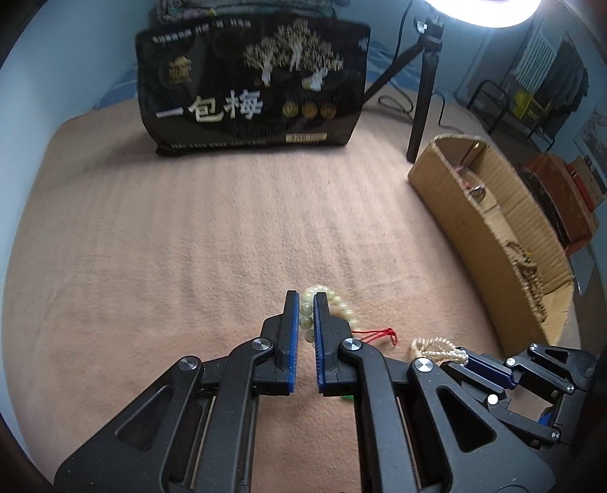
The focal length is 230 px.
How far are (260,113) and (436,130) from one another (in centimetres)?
32.8

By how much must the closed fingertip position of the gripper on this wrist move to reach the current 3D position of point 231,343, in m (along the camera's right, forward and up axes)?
(-0.052, 0.019, -0.040)

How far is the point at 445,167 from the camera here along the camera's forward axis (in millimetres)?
189

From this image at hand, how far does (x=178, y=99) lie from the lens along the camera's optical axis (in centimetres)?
17.8

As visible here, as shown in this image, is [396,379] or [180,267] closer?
[396,379]

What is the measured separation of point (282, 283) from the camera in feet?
0.582

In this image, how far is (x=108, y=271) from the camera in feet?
0.502

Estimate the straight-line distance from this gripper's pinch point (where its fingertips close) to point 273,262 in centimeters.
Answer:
6.1

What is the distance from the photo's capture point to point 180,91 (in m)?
0.174

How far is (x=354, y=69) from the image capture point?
0.631ft

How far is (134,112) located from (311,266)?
371 millimetres

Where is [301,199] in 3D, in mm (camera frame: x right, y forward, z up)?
(-2, 219, 38)

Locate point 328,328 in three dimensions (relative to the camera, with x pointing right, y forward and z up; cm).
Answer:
(1.0, 9.0, -3.6)

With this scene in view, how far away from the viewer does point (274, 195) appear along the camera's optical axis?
8.55 inches

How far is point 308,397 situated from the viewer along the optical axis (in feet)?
0.452

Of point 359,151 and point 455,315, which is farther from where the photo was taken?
point 359,151

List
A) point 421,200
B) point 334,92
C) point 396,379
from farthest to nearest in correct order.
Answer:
point 421,200 > point 334,92 > point 396,379

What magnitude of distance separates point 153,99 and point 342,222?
229mm

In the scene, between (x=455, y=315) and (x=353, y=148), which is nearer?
(x=455, y=315)

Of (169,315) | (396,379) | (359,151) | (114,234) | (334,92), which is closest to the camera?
(396,379)

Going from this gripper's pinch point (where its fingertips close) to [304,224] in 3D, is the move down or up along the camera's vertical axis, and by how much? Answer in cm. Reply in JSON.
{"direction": "up", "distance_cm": 4.8}

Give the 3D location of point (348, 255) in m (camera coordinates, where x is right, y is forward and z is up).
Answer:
(0.037, 0.197, -0.014)

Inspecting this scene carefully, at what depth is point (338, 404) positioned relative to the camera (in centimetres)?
13.7

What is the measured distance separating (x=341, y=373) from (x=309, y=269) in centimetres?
12.0

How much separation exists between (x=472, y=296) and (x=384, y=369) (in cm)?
19.5

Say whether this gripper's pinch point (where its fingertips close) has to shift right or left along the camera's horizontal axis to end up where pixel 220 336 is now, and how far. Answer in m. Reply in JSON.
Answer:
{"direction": "left", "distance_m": 0.060}

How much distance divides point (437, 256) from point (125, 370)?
0.301 m
